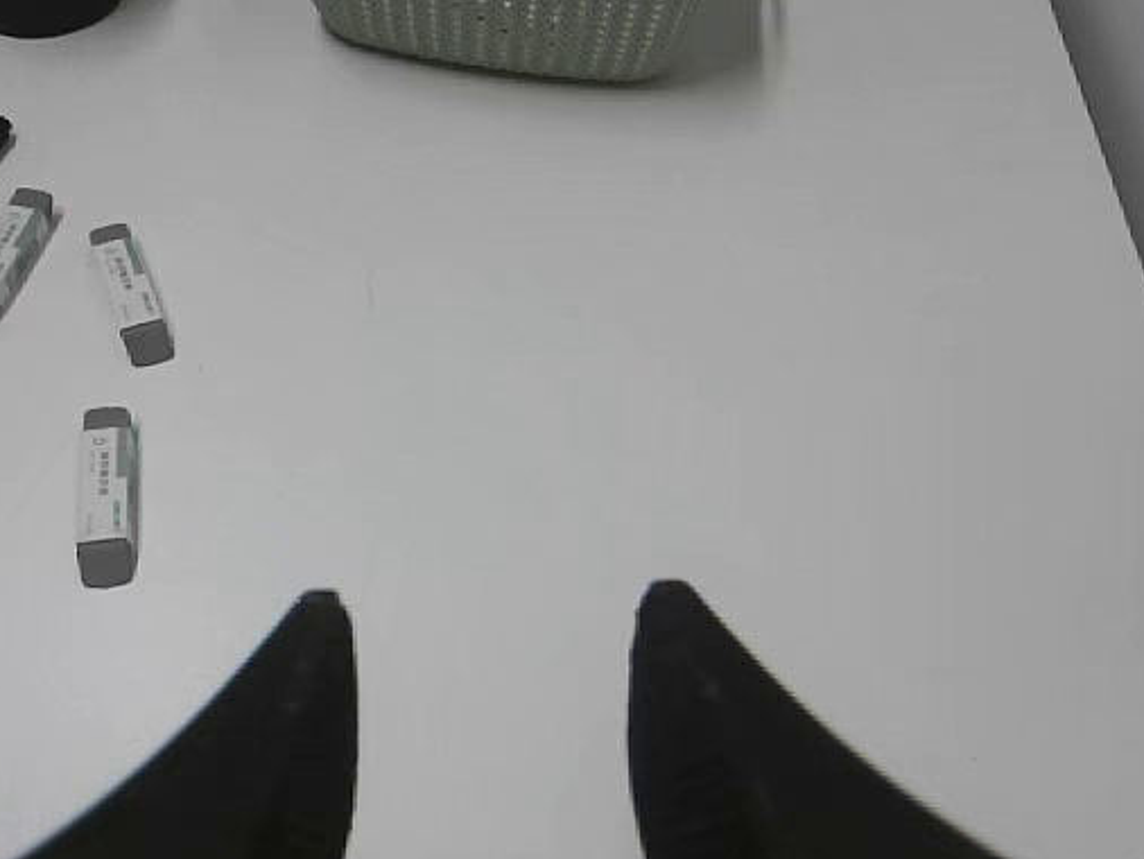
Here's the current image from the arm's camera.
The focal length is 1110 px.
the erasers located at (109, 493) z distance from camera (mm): 354
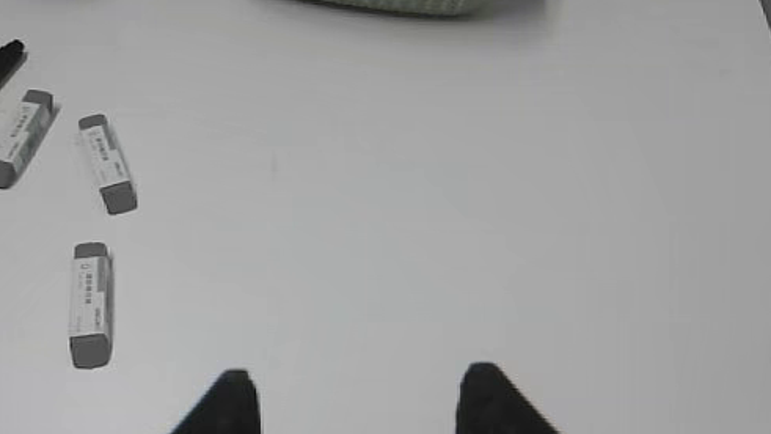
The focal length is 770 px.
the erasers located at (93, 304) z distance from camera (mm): 353
